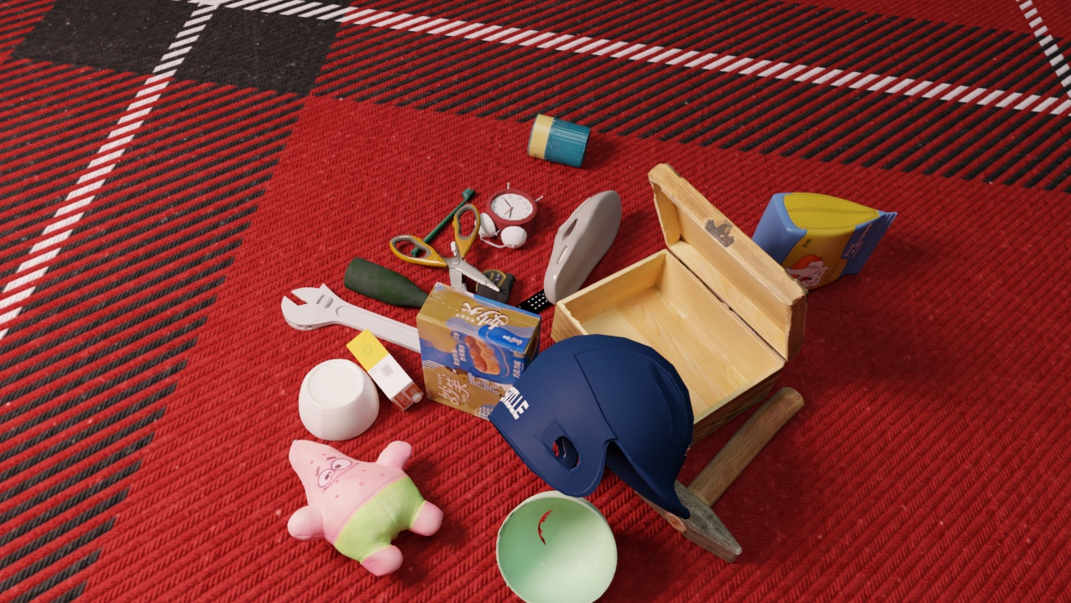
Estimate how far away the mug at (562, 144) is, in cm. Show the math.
Edge pixels: (530, 134), (585, 147)
Actual size across the view ≈ 11.0 cm
Size in the image = √((585 - 530)² + (147 - 134)²) = 57 px
Focal length ≈ 770 px
Depth = focal length × actual size / size in the image = 770 × 11.0 / 57 = 148.6 cm
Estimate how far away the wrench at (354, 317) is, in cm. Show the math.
Edge pixels: (281, 304), (417, 329)
Actual size across the view ≈ 21.7 cm
Size in the image = √((417 - 281)² + (329 - 304)²) = 138 px
Depth = focal length × actual size / size in the image = 770 × 21.7 / 138 = 121.1 cm
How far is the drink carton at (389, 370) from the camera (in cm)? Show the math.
Edge pixels: (356, 336), (413, 404)
Actual size across the view ≈ 13.0 cm
Size in the image = √((413 - 356)² + (404 - 336)²) = 89 px
Depth = focal length × actual size / size in the image = 770 × 13.0 / 89 = 112.5 cm
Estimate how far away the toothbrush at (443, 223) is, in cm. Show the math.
Edge pixels: (473, 189), (413, 256)
Actual size across the view ≈ 15.8 cm
Size in the image = √((473 - 413)² + (256 - 189)²) = 90 px
Depth = focal length × actual size / size in the image = 770 × 15.8 / 90 = 135.2 cm
